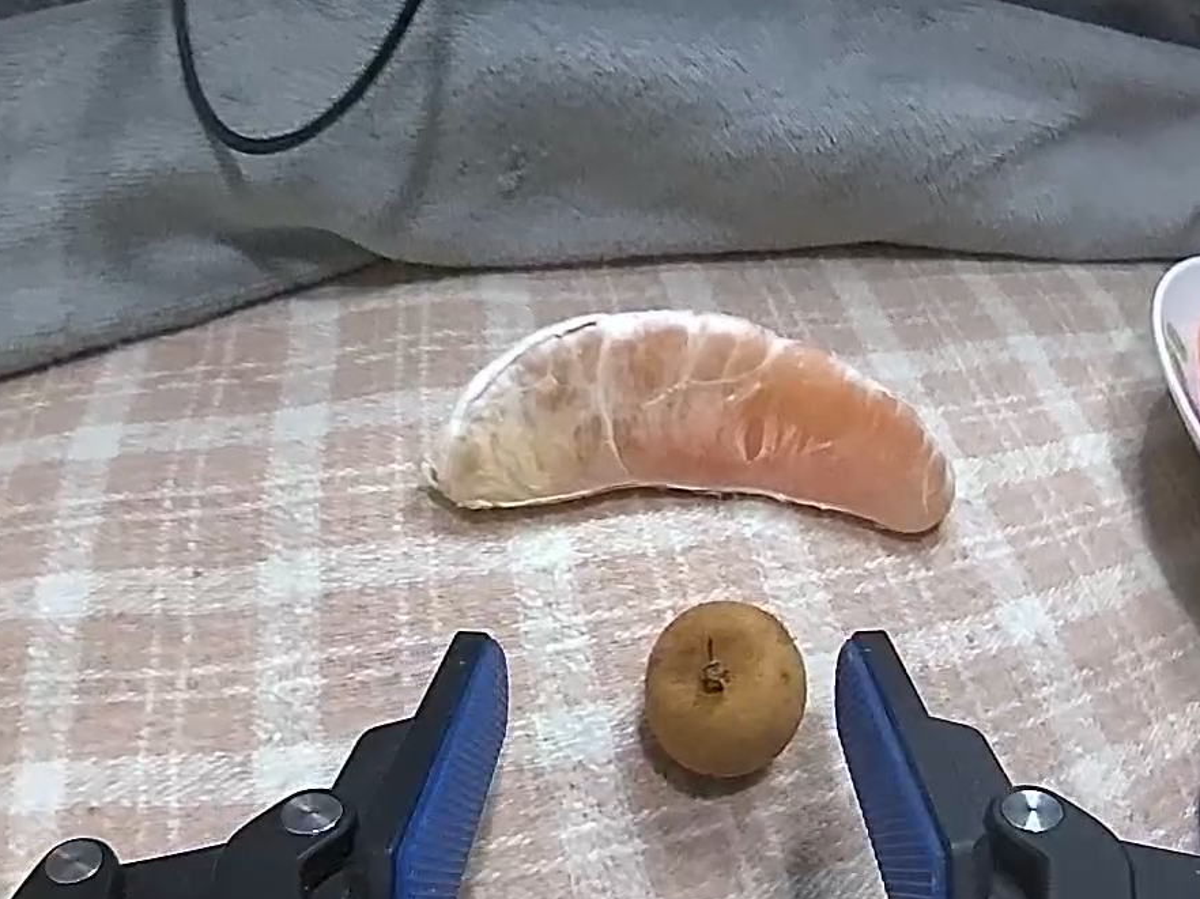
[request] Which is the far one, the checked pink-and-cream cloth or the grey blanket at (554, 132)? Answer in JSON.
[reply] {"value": "grey blanket"}
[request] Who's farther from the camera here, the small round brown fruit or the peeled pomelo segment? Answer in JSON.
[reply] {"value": "peeled pomelo segment"}
